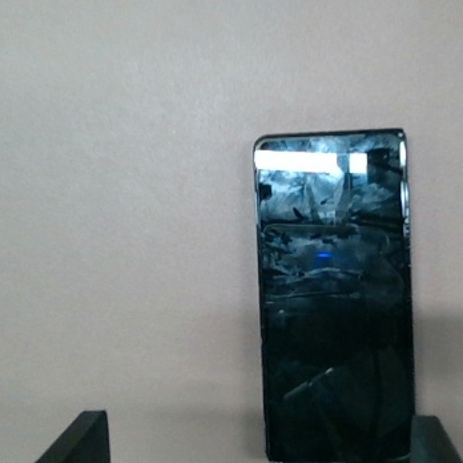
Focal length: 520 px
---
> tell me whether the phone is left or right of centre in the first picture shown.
Right.
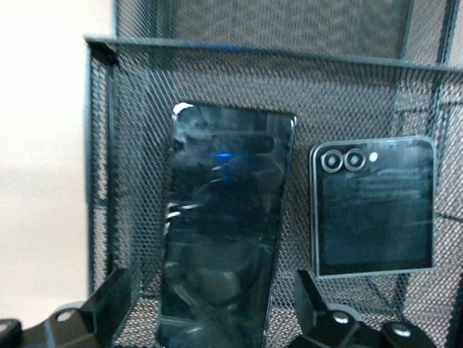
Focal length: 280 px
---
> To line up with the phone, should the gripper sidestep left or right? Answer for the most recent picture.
Right.
